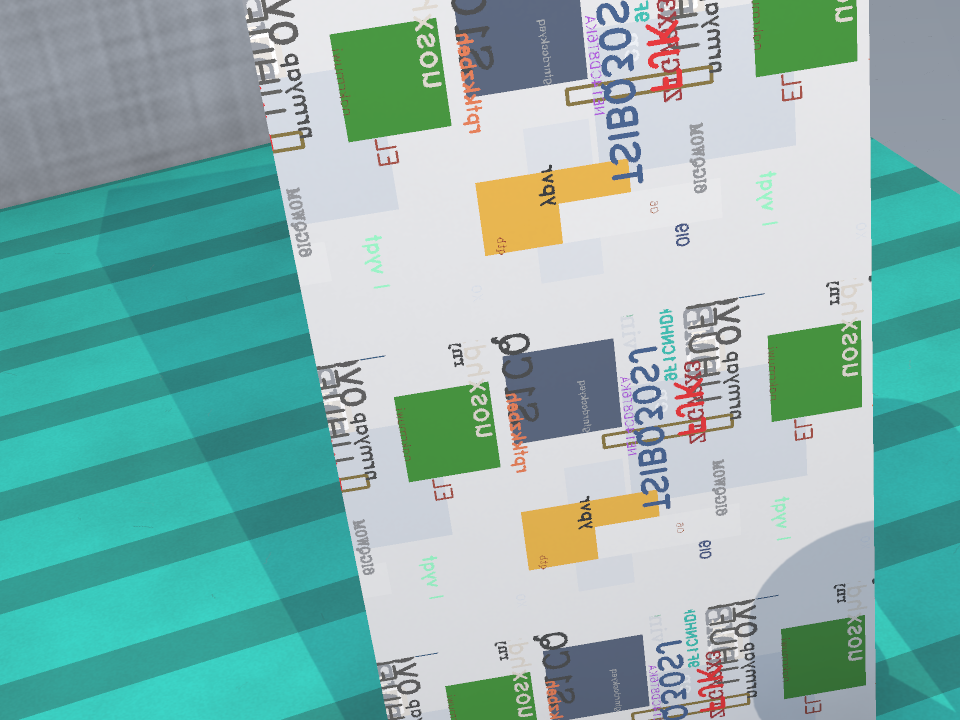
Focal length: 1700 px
The photo places pixel (x=723, y=624) at a depth of 31.3 cm.
Pixel (x=327, y=294) lies at roughly 27.0 cm from the camera.
The distance between the lens and pixel (x=371, y=702) is 37.1 cm.
